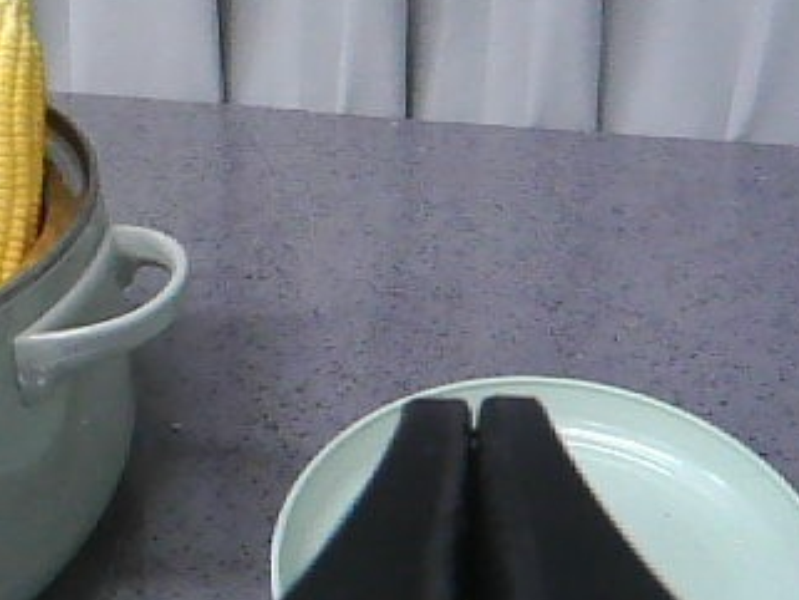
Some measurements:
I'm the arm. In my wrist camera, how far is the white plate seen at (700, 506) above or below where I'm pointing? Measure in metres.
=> down 0.22 meters
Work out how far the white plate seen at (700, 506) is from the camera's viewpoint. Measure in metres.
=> 0.48 meters
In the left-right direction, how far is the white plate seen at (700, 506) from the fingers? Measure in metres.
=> right 0.09 meters
